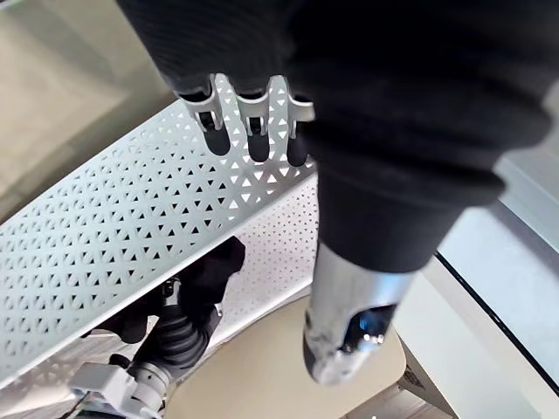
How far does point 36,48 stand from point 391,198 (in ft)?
0.68

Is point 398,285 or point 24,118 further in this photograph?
point 24,118

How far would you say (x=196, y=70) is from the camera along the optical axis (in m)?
0.07

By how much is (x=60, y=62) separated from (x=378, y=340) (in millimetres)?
227

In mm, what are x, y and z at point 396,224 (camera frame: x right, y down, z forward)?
(28, 2, 67)

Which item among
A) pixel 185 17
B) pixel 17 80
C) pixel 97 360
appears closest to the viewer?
pixel 185 17

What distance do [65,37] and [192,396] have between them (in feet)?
1.39

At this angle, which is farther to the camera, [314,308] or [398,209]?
[314,308]

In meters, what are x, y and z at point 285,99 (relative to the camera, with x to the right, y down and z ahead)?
(-0.001, -0.065, 0.145)

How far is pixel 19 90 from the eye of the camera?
15.5cm

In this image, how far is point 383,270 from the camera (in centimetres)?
7.8

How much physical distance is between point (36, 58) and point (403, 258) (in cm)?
21.8

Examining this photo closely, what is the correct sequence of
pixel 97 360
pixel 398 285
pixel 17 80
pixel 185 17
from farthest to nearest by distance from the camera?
pixel 97 360 > pixel 17 80 > pixel 398 285 > pixel 185 17

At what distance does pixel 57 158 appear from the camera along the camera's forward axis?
193 millimetres

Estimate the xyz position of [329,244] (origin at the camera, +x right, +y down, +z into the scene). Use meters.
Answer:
(0.014, 0.009, 0.084)

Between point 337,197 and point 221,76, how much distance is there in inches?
5.41

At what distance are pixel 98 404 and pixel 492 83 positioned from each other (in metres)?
0.30

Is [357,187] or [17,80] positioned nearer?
[357,187]

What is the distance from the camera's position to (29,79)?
15.4 cm

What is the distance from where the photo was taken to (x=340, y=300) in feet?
0.30

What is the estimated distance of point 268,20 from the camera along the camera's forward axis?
1.90 inches

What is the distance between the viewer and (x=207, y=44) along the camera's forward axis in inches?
2.21

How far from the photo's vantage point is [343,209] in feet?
0.24
